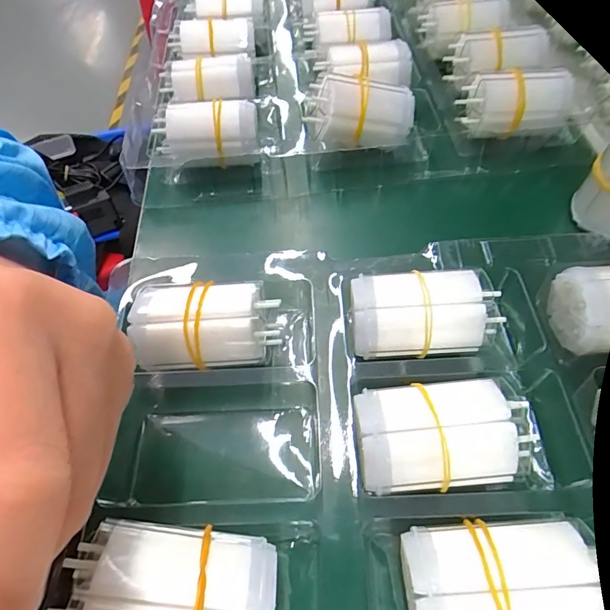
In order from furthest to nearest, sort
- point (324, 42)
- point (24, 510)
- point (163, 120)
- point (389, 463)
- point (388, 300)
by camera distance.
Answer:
point (324, 42) → point (163, 120) → point (388, 300) → point (389, 463) → point (24, 510)

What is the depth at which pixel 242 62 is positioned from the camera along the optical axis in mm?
287

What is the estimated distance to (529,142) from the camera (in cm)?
27.5

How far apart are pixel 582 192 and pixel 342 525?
219mm

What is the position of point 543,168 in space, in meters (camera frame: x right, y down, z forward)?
(0.153, -0.088, 0.270)

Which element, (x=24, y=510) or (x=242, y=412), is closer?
(x=24, y=510)

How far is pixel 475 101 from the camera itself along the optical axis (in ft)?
0.880

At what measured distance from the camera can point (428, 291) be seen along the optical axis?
182 millimetres

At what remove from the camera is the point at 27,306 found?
0.322 feet

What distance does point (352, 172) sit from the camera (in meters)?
0.277

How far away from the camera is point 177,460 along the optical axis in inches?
7.44

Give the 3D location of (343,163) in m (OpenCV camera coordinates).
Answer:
(0.026, -0.094, 0.279)

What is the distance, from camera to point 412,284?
183 mm

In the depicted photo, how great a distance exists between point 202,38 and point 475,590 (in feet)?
1.167

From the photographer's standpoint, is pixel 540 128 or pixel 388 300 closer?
pixel 388 300

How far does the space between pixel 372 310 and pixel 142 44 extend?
206.5 cm

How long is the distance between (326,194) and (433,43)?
0.543ft

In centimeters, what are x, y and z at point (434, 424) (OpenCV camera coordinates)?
(4.6, 4.3, 15.1)

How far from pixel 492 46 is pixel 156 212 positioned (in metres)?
0.256

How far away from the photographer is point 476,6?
31.5 cm

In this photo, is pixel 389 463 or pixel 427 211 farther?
pixel 427 211

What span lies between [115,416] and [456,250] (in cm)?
16.9

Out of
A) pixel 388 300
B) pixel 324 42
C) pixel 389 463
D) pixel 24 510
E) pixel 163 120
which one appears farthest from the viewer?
pixel 324 42
